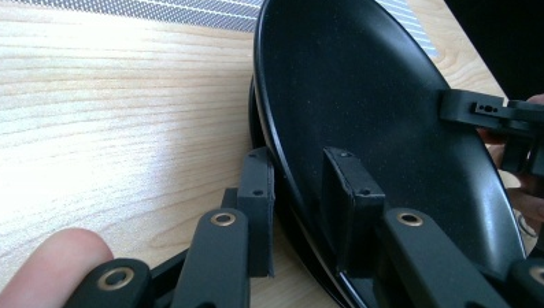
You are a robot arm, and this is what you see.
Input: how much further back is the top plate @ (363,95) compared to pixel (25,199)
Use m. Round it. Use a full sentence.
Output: The extra depth of the top plate @ (363,95) over pixel (25,199) is 0.10 metres.
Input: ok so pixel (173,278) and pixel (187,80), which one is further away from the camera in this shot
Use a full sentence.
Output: Comparing pixel (173,278) with pixel (187,80), the object at greater depth is pixel (187,80).
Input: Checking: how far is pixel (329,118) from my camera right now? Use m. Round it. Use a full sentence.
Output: From the lens, pixel (329,118) is about 0.17 metres away.
